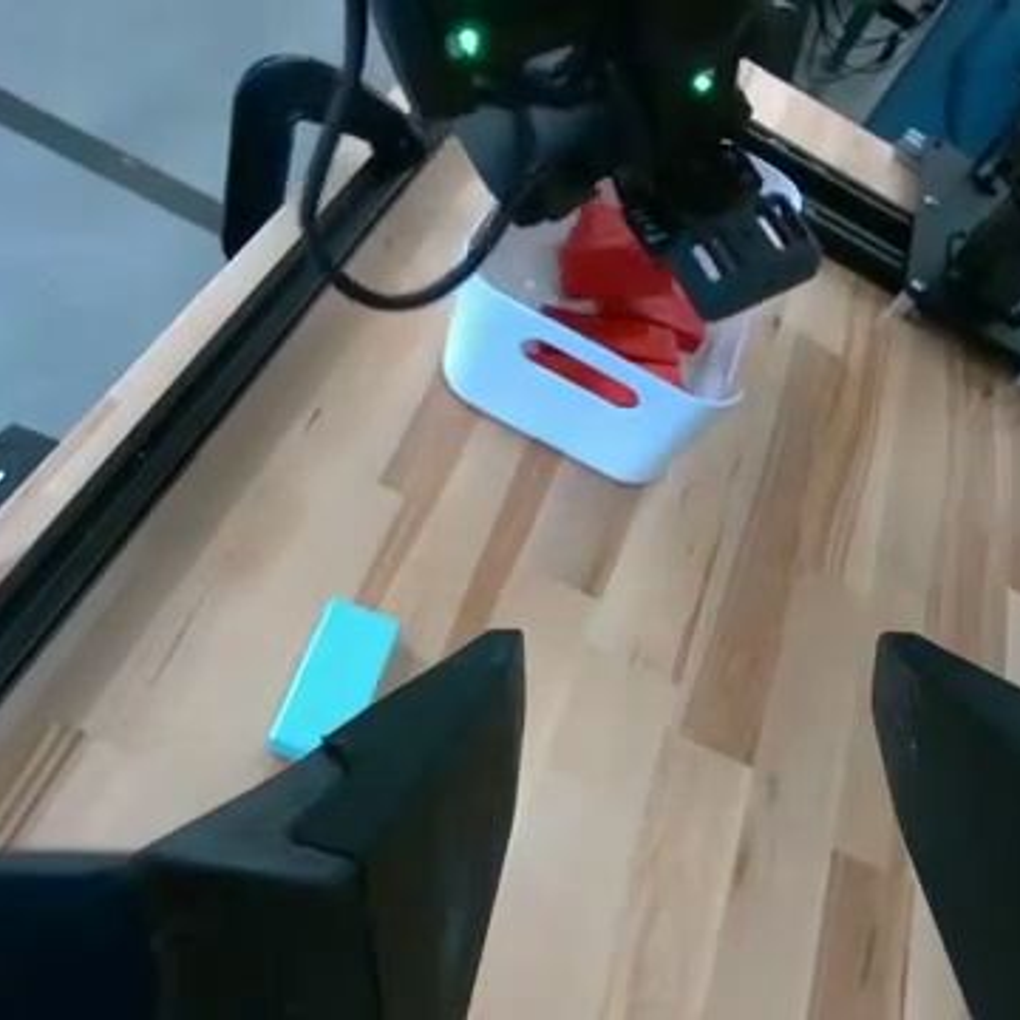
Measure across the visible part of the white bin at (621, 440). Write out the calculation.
True size ≈ 12.3 cm
Edges: (468, 283), (720, 413)
Size in the image = √((720 − 468)² + (413 − 283)²) = 284 px
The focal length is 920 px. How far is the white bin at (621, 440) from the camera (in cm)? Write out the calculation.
Depth = focal length × true size ÷ size in the image = 920 × 12.3 ÷ 284 = 39.8 cm
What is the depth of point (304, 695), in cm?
33.8
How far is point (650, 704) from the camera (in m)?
0.408
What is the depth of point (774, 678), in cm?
44.2
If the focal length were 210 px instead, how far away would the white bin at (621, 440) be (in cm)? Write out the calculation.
Depth = focal length × true size ÷ size in the image = 210 × 12.3 ÷ 284 = 9.1 cm
